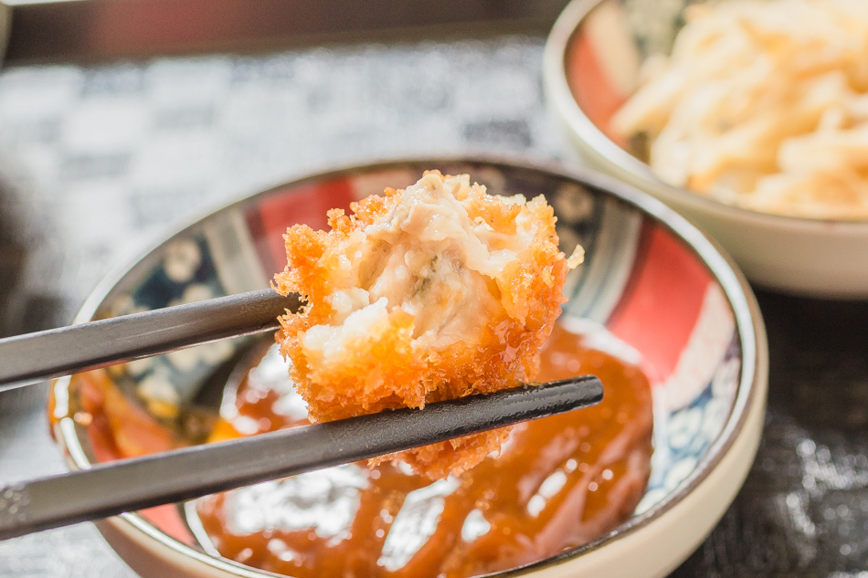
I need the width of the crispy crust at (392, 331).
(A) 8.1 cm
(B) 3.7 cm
(B) 3.7 cm
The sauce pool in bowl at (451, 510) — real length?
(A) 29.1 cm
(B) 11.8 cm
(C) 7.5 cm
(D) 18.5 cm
(C) 7.5 cm
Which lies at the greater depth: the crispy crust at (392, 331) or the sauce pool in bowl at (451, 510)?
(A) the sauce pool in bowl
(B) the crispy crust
(A) the sauce pool in bowl
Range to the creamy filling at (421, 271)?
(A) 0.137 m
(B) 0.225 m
(A) 0.137 m
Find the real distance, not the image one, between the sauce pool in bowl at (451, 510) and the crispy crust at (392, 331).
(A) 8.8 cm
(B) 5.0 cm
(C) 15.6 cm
(B) 5.0 cm
